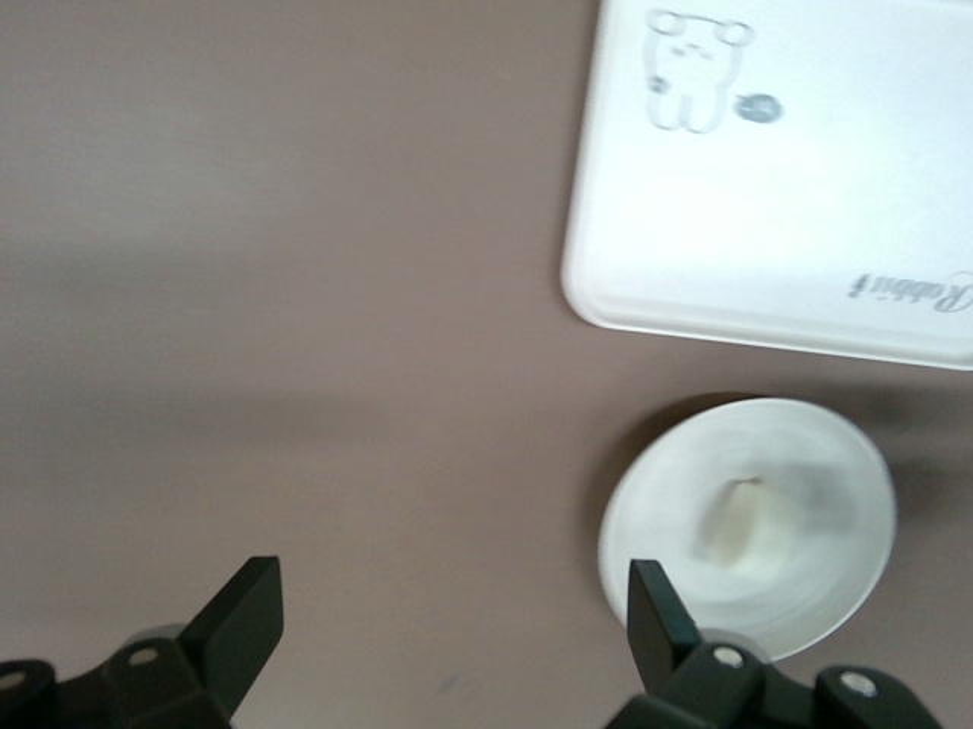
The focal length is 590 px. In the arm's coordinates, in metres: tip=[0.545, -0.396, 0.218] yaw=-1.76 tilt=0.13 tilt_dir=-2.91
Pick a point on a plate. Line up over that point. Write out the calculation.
Plate: at (745, 524)
Where the gripper would land: (457, 399)
Error right in the image ~ 0.195 m
Error up in the image ~ -0.094 m
Image right, in the arm's axes = (cos(yaw), sin(yaw)) = (cos(-1.76), sin(-1.76)) = (-0.188, -0.982)
Image up, in the arm's axes = (-sin(yaw), cos(yaw)) = (0.982, -0.188)
Move = error right * image right + error up * image up = 0.195 * (-0.188, -0.982) + (-0.094) * (0.982, -0.188) = (-0.129, -0.174) m
Target = tip + move = (0.545, -0.396) + (-0.129, -0.174) = (0.416, -0.570) m
Distance to move = sqrt((-0.129)**2 + (-0.174)**2) = 0.217 m
Lined up before the move (within 0.02 m)? 0.217 >= 0.02, so no
